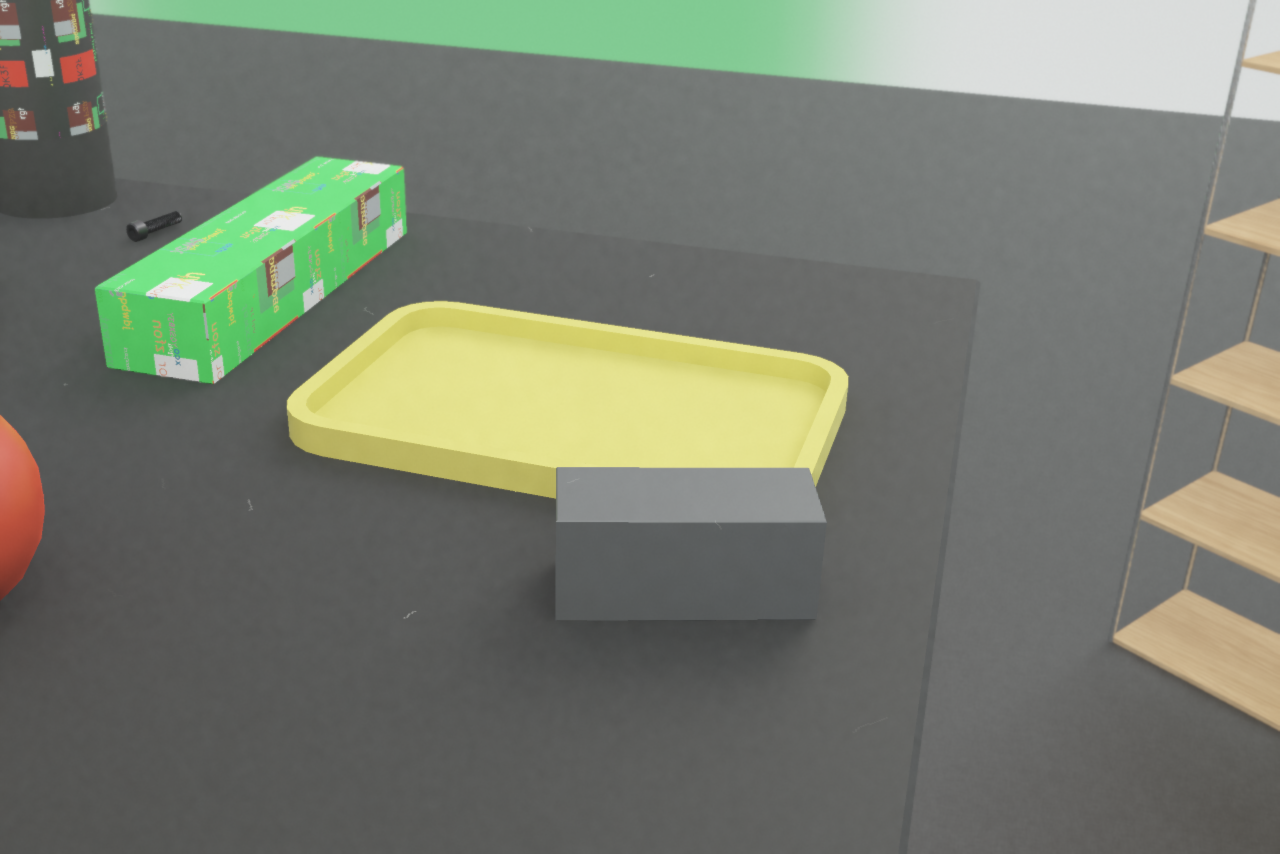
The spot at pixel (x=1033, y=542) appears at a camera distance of 88 inches.
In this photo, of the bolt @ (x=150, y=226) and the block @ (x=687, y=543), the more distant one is the bolt.
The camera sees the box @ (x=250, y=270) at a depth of 22 inches.
